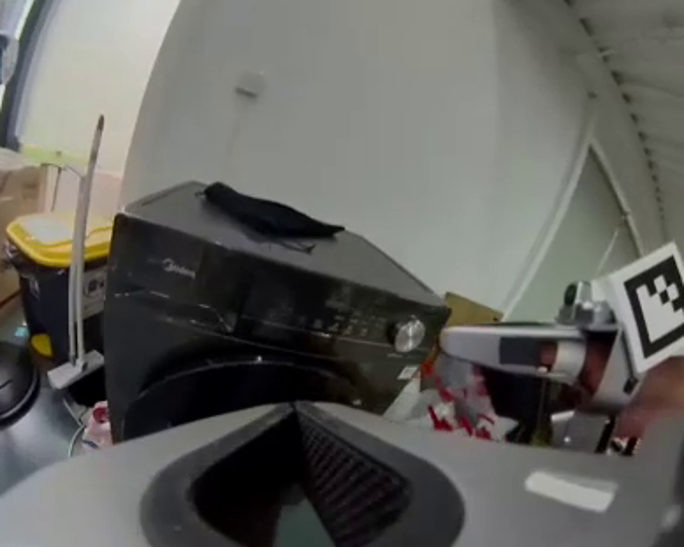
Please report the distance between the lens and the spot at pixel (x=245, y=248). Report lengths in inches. 12.4 in.
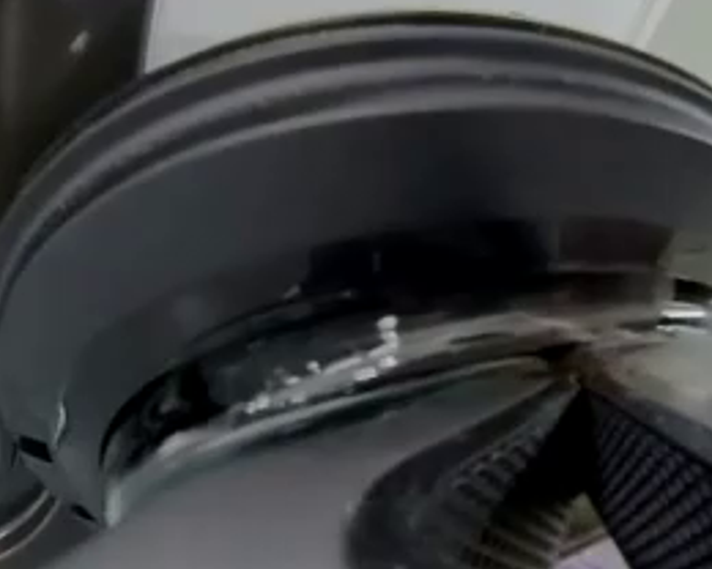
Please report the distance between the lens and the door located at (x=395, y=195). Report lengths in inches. 4.1 in.
